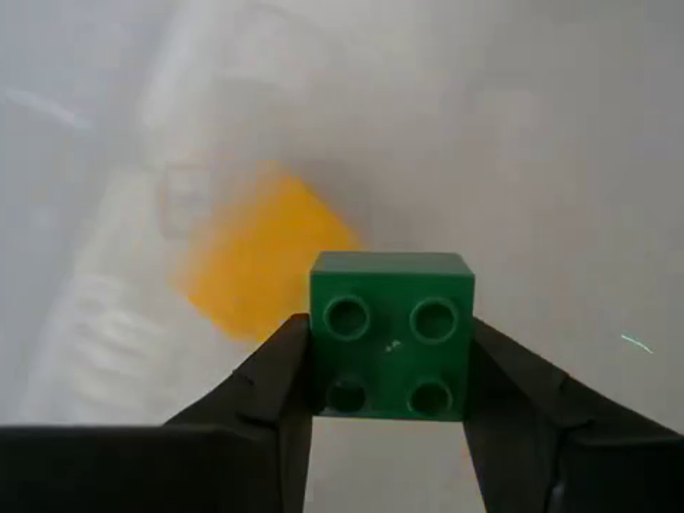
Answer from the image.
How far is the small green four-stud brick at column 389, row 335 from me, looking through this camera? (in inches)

3.5 inches.

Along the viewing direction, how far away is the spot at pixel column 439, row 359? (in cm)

Roughly 8.9 centimetres.

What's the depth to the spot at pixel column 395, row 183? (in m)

It's roughly 0.212 metres from the lens.

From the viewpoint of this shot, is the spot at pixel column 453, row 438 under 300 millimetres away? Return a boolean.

True

